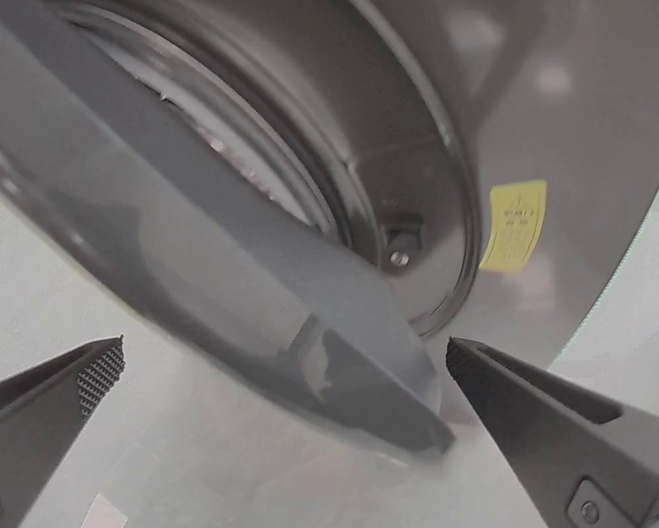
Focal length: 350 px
farther one between the spot at (177,362) and the spot at (507,237) ... the spot at (177,362)
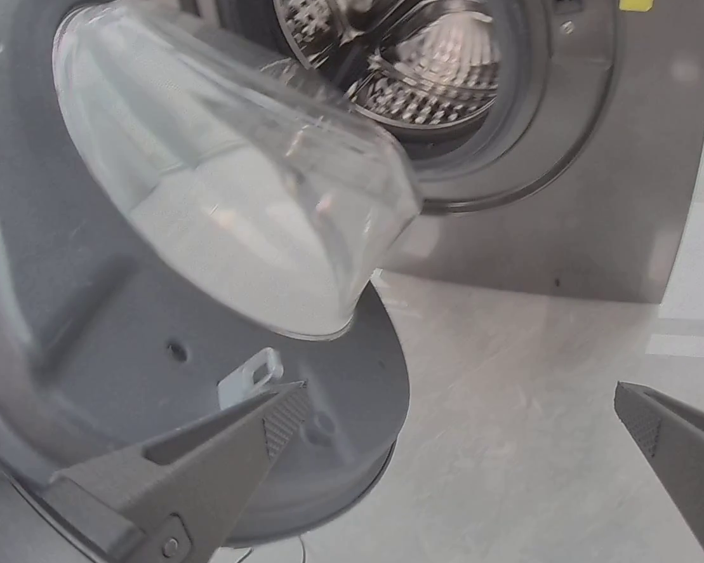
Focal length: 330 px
farther one between the spot at (415,284) and the spot at (626,262) ... the spot at (415,284)
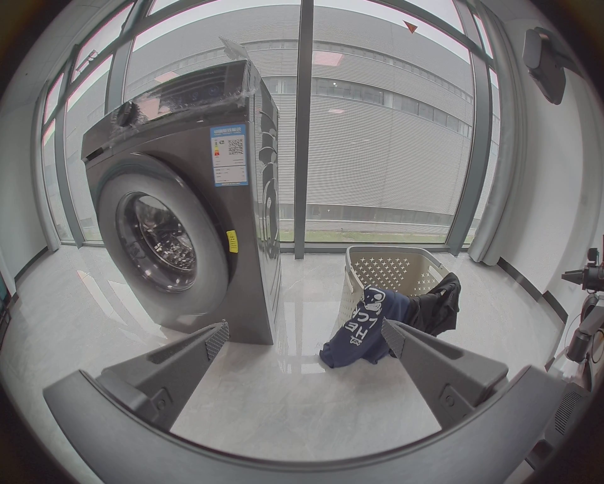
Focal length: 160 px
farther one between the spot at (312,221) and the drum at pixel (158,243) ... the spot at (312,221)
